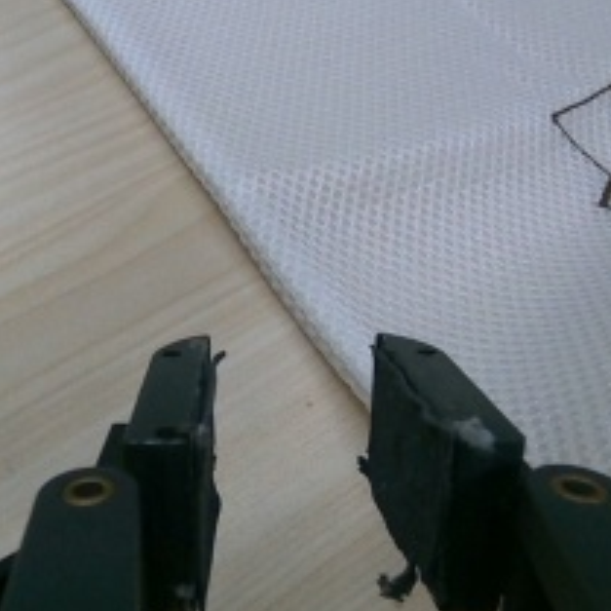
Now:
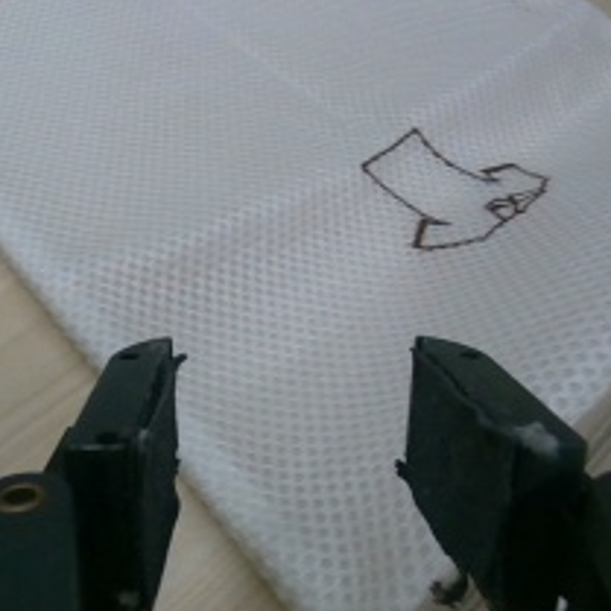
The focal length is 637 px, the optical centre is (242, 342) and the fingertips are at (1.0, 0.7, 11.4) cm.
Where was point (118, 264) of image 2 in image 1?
[299, 179]
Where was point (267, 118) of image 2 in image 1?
[455, 55]
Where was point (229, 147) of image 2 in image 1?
[414, 79]
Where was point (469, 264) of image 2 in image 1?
out of view
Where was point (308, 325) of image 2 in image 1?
[484, 268]
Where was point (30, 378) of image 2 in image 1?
[196, 271]
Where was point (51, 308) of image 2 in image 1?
[230, 212]
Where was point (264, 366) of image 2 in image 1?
[438, 301]
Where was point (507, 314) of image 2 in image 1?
out of view
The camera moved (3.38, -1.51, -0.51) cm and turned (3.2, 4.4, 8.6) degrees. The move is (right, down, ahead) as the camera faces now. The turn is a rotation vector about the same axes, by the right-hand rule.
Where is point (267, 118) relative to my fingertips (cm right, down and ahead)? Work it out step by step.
In image 1: (455, 55)
Lens distortion: small
With the camera's turn undone = (455, 55) rotated by (-3.2, -4.4, -8.6) degrees = (357, 78)
Parallax in x = 357 − 267 = 90 px
Pixels from centre = 357 − 242 = 115 px
Depth = (focal length × move right − pixels from centre × move ahead) ÷ parallax = (637 × 3.38 − 115 × (-0.51)) ÷ 90 = (2153.06 − (-58.65)) ÷ 90 = 2211.71 ÷ 90 = 24.6 cm
Right of the camera = (x − centre x) × depth ÷ focal length = (267 − 242) × 24.6 ÷ 637 = 1.0 cm
Down from the camera = (y − centre y) × depth ÷ focal length = (118 − 342) × 24.6 ÷ 637 = -8.7 cm
Offset = (right, down, depth) − fingertips = (1.0, -8.7, 24.6) − (1.0, 0.7, 11.4) = (0.0, -9.4, 13.2) cm
Is that point where the fingertips would close? no
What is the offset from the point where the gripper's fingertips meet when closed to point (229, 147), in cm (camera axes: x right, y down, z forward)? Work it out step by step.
In image 1: (414, 79)
Lens distortion: small
With the camera's turn undone = (414, 79) rotated by (-3.2, -4.4, -8.6) degrees = (323, 105)
Parallax in x = 323 − 229 = 94 px
Pixels from centre = 323 − 242 = 81 px
Depth = (focal length × move right − pixels from centre × move ahead) ÷ parallax = (637 × 3.38 − 81 × (-0.51)) ÷ 94 = (2153.06 − (-41.31)) ÷ 94 = 2194.37 ÷ 94 = 23.3 cm
Right of the camera = (x − centre x) × depth ÷ focal length = (229 − 242) × 23.3 ÷ 637 = -0.5 cm
Down from the camera = (y − centre y) × depth ÷ focal length = (147 − 342) × 23.3 ÷ 637 = -7.1 cm
Offset = (right, down, depth) − fingertips = (-0.5, -7.1, 23.3) − (1.0, 0.7, 11.4) = (-1.5, -7.8, 11.9) cm
Is that point where the fingertips would close? no
